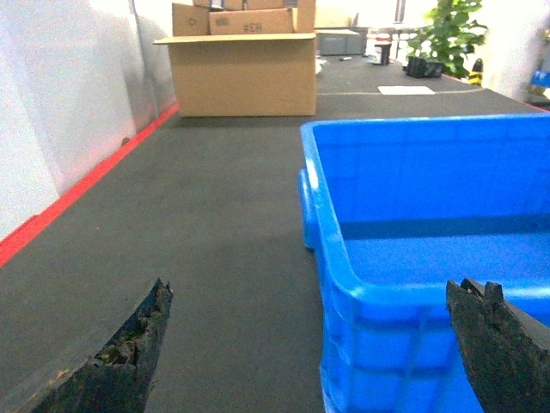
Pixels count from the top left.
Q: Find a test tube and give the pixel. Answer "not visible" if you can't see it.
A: not visible
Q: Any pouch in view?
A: No.
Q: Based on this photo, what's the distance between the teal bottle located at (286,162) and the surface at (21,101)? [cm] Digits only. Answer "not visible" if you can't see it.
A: not visible
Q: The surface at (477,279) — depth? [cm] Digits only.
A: 44
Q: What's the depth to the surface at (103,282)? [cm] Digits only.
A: 47
